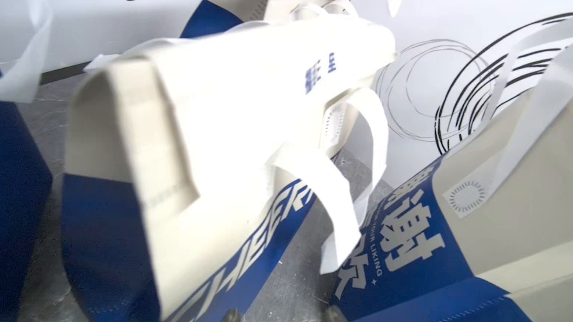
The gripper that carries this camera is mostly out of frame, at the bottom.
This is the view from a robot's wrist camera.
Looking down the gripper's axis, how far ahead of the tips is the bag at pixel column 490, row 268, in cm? 6.8 centimeters
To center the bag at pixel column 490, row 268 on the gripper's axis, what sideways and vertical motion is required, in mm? right 151 millimeters, down 46 millimeters
